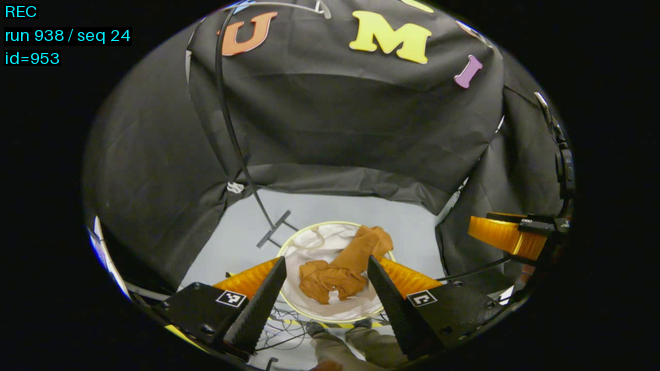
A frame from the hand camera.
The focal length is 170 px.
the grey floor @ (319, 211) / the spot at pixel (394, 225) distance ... 469 millimetres
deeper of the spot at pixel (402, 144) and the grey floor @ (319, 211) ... the grey floor @ (319, 211)
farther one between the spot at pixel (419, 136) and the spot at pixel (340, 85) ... the spot at pixel (419, 136)
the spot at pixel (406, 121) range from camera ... 646 millimetres
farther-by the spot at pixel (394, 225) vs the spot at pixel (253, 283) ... 842 millimetres
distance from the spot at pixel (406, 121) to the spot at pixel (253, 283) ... 810 millimetres
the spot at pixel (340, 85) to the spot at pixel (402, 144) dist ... 450 millimetres
